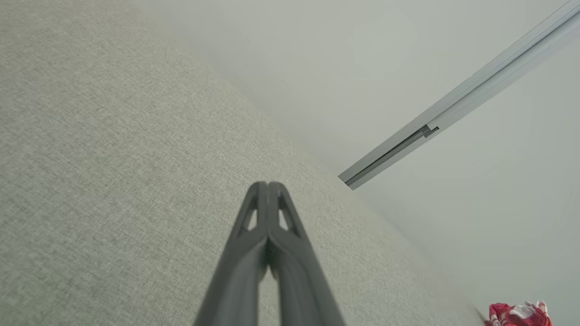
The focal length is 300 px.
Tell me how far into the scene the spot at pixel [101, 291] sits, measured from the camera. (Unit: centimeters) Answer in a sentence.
Measured from the camera, the spot at pixel [101, 291] is 14.8cm away.
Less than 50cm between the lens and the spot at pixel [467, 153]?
no
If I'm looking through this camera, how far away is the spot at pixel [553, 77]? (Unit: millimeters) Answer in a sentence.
The camera sees the spot at pixel [553, 77] at a depth of 636mm.
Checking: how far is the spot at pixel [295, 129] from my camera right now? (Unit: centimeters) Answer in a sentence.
The camera is separated from the spot at pixel [295, 129] by 76.3cm.
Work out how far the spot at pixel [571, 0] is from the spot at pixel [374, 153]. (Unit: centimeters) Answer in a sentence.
A string stretched from the spot at pixel [571, 0] to the spot at pixel [374, 153] would measure 46.7cm.
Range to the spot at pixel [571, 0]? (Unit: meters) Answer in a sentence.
The spot at pixel [571, 0] sits 0.566m from the camera.
